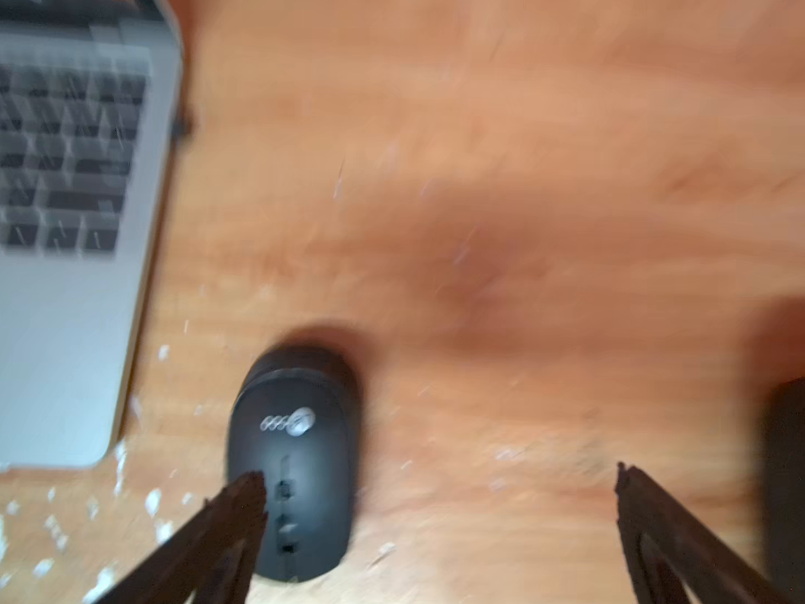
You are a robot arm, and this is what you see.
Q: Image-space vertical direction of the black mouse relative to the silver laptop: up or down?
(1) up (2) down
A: (2)
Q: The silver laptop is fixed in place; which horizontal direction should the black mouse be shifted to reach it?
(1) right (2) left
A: (2)
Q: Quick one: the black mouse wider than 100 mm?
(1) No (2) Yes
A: (1)
